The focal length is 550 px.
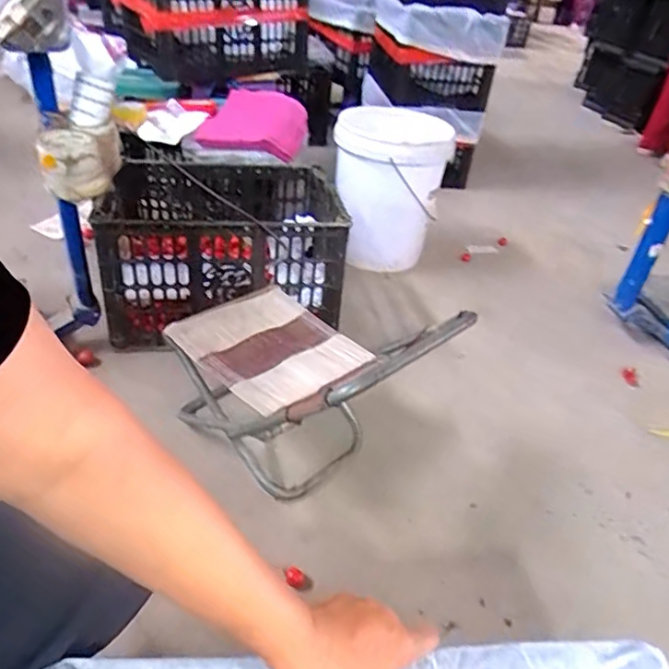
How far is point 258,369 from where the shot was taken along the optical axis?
0.852 m

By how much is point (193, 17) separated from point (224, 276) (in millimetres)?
815

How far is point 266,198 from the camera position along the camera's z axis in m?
1.382

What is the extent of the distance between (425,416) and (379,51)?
1474 millimetres

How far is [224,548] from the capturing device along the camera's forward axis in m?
0.347

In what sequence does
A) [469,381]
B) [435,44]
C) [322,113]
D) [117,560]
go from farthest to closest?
[322,113], [435,44], [469,381], [117,560]

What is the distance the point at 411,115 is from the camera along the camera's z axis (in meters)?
1.482

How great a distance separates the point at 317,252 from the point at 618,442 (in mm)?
698

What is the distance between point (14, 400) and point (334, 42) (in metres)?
2.244

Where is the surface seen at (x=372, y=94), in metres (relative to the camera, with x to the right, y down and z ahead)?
(0.143, -0.899, 2.056)

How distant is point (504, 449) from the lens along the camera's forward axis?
102.7 cm

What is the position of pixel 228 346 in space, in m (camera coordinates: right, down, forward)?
(-0.172, 0.019, 0.894)

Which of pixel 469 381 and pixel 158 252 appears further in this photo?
pixel 469 381

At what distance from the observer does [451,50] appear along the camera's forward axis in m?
1.741

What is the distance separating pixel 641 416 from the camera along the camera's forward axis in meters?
1.140

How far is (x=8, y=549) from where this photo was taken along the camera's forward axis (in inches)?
16.10

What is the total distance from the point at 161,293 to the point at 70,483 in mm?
833

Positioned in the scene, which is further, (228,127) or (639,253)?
(228,127)

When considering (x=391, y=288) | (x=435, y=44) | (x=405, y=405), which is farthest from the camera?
(x=435, y=44)

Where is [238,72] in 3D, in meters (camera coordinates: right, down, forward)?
(-0.293, -0.796, 1.668)

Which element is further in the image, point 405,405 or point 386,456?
point 405,405

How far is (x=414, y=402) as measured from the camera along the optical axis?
1086 millimetres

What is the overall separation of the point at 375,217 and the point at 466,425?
64.5cm
